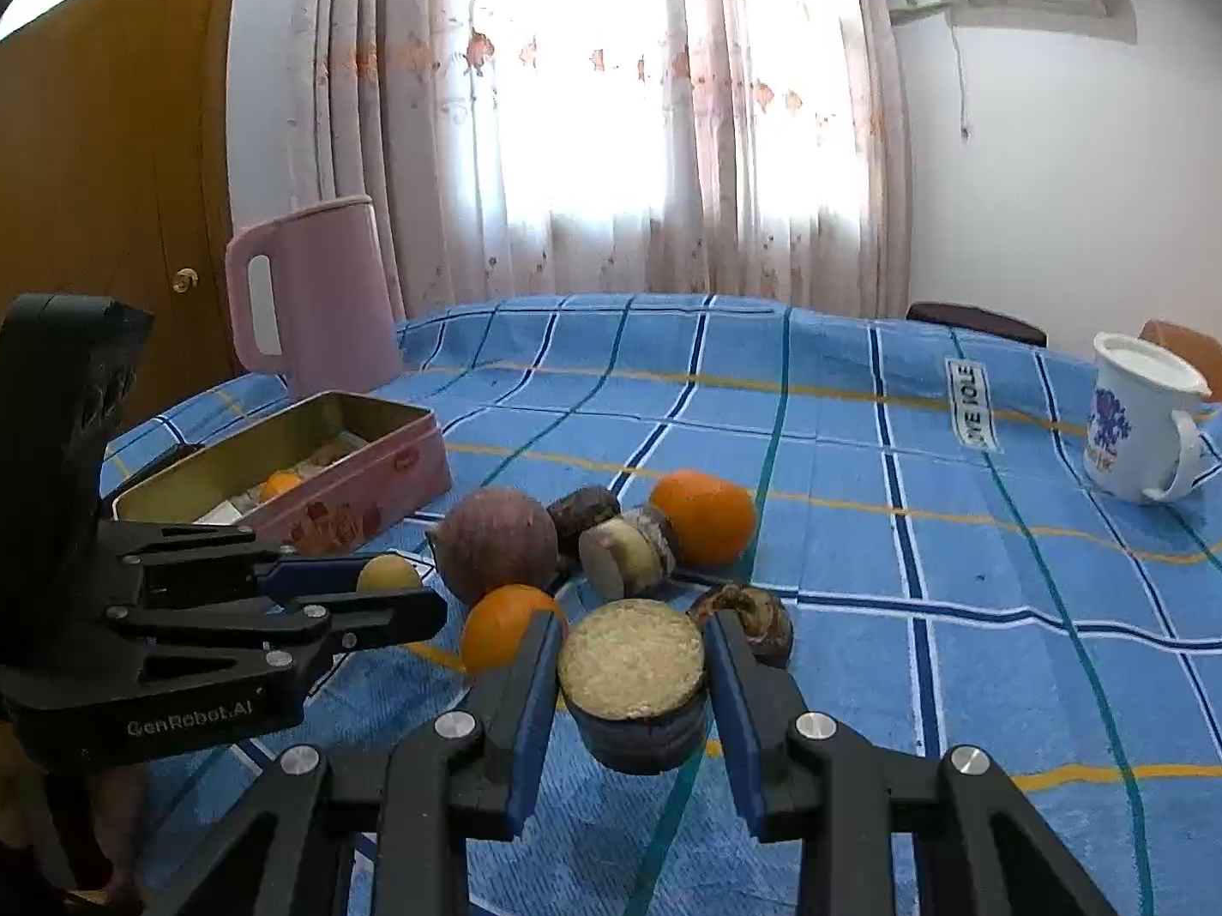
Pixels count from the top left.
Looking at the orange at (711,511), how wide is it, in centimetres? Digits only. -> 3.5
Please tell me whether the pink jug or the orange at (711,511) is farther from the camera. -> pink jug
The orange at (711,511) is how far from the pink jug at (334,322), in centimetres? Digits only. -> 46.1
